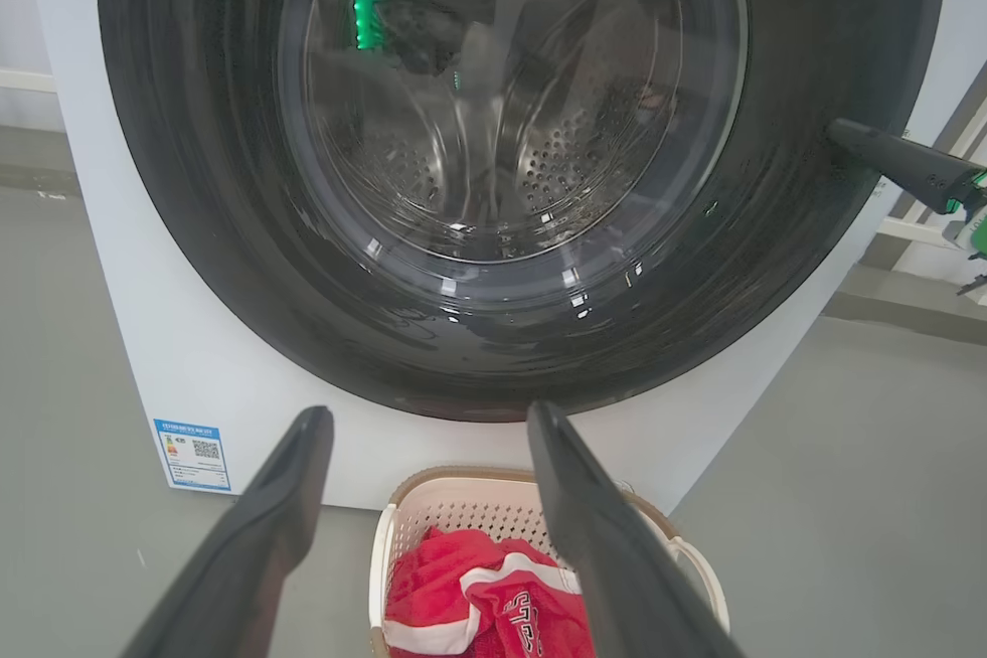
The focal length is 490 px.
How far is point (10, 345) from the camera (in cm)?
67.4
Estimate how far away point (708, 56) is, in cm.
31.4
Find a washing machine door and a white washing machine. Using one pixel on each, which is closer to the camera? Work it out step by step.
Washing machine door: pixel (207, 240), depth ≈ 34.5 cm
White washing machine: pixel (174, 340), depth ≈ 44.7 cm
Depths: 34.5 < 44.7
Closer: washing machine door
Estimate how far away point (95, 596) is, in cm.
46.4
